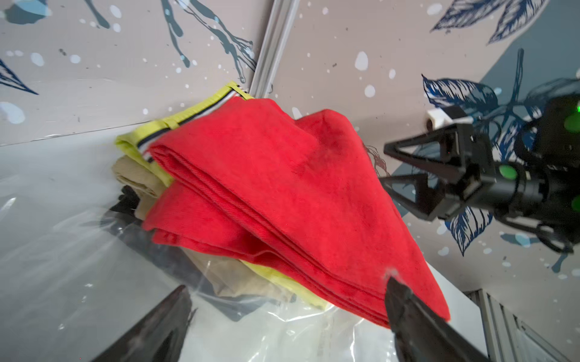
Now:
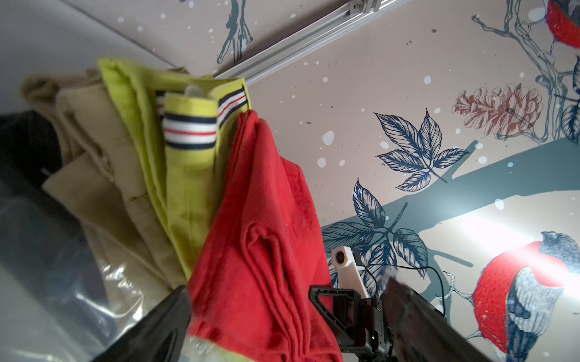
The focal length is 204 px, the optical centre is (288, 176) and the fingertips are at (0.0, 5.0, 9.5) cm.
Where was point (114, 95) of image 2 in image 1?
[127, 154]
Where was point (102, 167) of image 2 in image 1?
[149, 193]
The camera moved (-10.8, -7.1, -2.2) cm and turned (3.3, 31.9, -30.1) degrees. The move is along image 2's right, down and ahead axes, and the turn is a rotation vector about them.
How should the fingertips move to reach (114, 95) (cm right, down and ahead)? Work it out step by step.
In image 1: (127, 154)
Lens distortion: small
Corrected for the turn = (127, 154) rotated by (-3.3, -31.9, 30.1) degrees = (-148, -63)
Shift in x = -148 - 114 = -262 px
Pixels from centre = -148 - 288 = -436 px
Depth = (focal length · move right - pixels from centre · move ahead) / shift = (204 · (-10.8) - (-436) · (-2.2)) / (-262) = (-2203.2 - 959.2) / (-262) = -3162.4 / (-262) = 12.1 cm
Right of the camera ≈ -10.4 cm
Down from the camera ≈ -4.6 cm
Offset = (right, down, depth) - fingertips = (-10.4, -4.6, 12.1) - (0.0, 5.0, 9.5) = (-10.4, -9.6, 2.6) cm
Between the fingers? no
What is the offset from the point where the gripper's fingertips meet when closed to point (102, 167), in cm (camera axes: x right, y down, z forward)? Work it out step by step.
In image 1: (149, 193)
Lens distortion: small
Corrected for the turn = (149, 193) rotated by (-3.3, -31.9, 30.1) degrees = (-138, 34)
Shift in x = -138 - 102 = -240 px
Pixels from centre = -138 - 288 = -426 px
Depth = (focal length · move right - pixels from centre · move ahead) / shift = (204 · (-10.8) - (-426) · (-2.2)) / (-240) = (-2203.2 - 937.2) / (-240) = -3140.4 / (-240) = 13.1 cm
Right of the camera = (x - centre x) · depth / focal length = (102 - 288) · 13.1 / 204 = -11.9 cm
Down from the camera = (y - centre y) · depth / focal length = (167 - 176) · 13.1 / 204 = -0.6 cm
Offset = (right, down, depth) - fingertips = (-11.9, -0.6, 13.1) - (0.0, 5.0, 9.5) = (-11.9, -5.6, 3.6) cm
Between the fingers? no
